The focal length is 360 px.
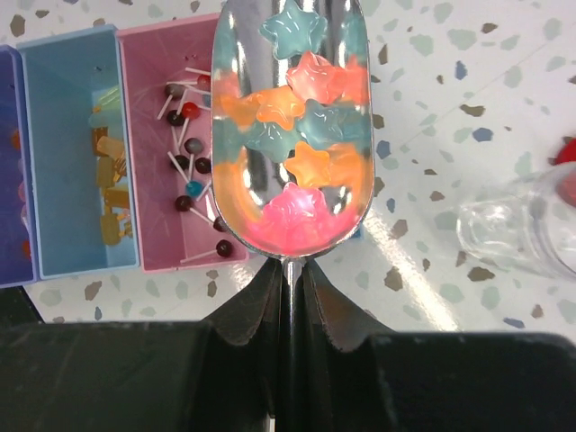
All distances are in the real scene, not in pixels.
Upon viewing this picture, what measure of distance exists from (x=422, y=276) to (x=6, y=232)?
13.64 inches

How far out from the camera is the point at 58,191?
26.4cm

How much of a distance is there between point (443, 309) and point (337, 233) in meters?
0.203

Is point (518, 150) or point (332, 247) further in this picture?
point (518, 150)

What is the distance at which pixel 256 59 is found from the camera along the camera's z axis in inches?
5.04

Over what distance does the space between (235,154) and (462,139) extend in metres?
0.231

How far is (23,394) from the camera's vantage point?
0.031m

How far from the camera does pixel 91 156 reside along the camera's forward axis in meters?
0.305

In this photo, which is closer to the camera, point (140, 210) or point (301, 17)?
point (301, 17)

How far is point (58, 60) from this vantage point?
10.32 inches

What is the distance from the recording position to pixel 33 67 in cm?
25.5

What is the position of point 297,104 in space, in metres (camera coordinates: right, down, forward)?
(0.001, -0.041, 0.125)

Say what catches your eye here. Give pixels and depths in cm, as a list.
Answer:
- scoop (235, 31): 12.9 cm

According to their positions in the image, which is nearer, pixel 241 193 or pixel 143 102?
pixel 241 193

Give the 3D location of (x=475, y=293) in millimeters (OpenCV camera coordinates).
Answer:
(145, 58, 283)

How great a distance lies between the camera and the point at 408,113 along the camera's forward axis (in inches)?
11.59

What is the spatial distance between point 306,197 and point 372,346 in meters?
0.092

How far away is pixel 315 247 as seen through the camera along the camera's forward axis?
124 mm
